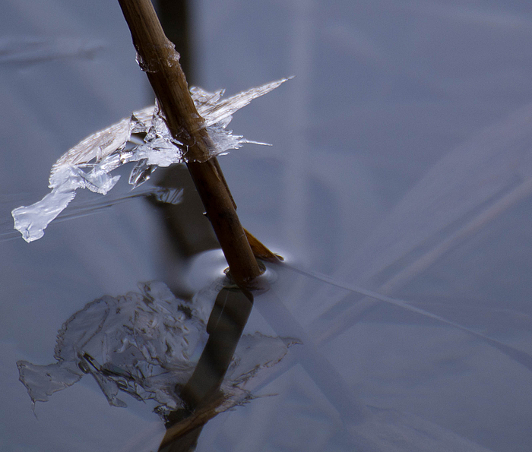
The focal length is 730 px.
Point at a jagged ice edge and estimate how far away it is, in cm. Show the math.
Pixel: (146, 153)
Edge pixels: (11, 213), (285, 78)
Span in the image = sqrt((285 - 11)^2 + (213 - 78)^2) = 305 px
Physical span ≈ 7.0 cm
Distance from the camera = focal length * physical span / span in the image = 730 * 7.0 / 305 = 16.8 cm
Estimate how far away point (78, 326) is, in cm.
18.0
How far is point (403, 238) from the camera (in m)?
0.205
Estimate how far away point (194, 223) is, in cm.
20.8
